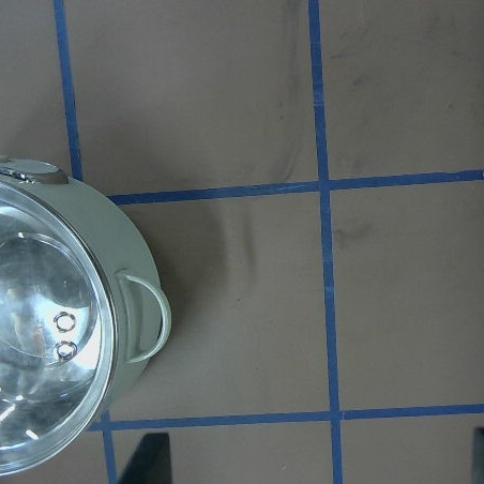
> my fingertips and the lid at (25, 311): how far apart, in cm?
36.7
